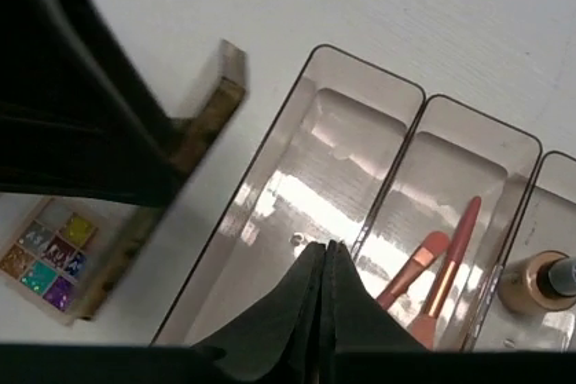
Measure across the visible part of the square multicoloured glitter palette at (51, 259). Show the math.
Real span ≈ 6.4 cm
Endpoints: (27, 297), (81, 212)
Span in pixels = √((81 − 27)² + (297 − 212)²) = 101 px
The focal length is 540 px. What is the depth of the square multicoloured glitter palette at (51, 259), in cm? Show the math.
Distance = focal length × real span / span in pixels = 540 × 6.4 / 101 = 34.2 cm
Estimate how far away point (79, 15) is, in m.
0.210
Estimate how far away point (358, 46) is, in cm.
41.0
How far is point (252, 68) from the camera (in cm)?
40.1
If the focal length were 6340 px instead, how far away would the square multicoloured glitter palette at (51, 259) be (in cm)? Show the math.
Distance = focal length × real span / span in pixels = 6340 × 6.4 / 101 = 401.7 cm
